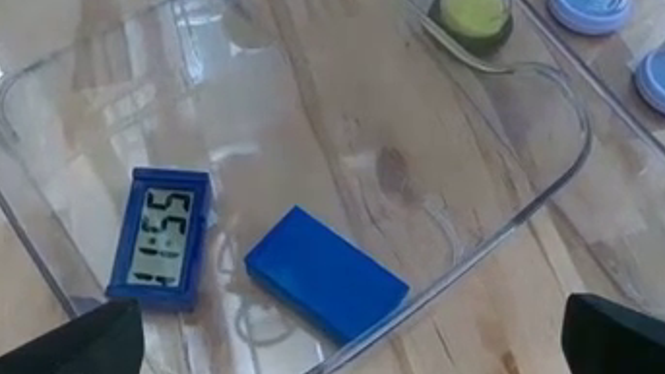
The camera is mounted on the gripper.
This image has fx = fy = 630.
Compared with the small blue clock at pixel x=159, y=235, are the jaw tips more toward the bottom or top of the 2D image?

bottom

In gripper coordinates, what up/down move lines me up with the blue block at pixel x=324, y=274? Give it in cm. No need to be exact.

6 cm down

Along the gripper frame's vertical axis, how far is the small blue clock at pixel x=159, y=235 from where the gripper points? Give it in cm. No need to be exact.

5 cm down

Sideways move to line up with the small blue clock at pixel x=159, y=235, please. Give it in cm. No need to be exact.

7 cm left

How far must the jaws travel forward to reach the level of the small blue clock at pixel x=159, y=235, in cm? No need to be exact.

15 cm

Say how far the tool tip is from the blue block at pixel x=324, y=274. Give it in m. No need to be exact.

0.15 m

